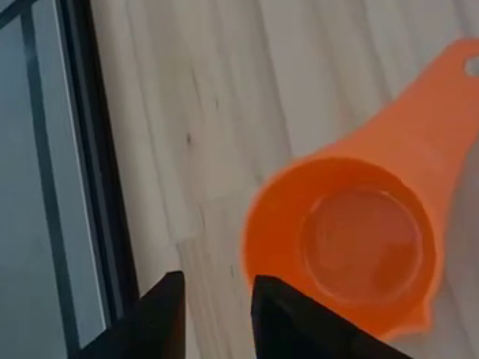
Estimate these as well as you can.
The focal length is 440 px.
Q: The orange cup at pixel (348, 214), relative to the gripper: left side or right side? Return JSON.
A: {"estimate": "right"}
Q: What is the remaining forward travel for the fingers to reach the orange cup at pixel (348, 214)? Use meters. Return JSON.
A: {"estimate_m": 0.123}
